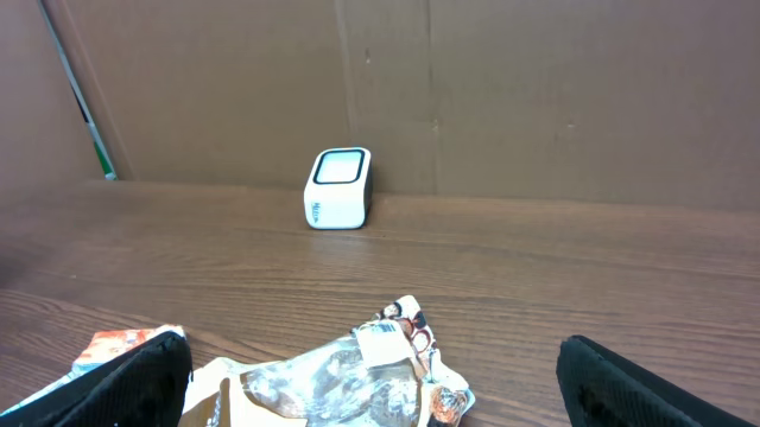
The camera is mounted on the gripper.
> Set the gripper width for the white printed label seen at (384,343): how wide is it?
3.6 cm
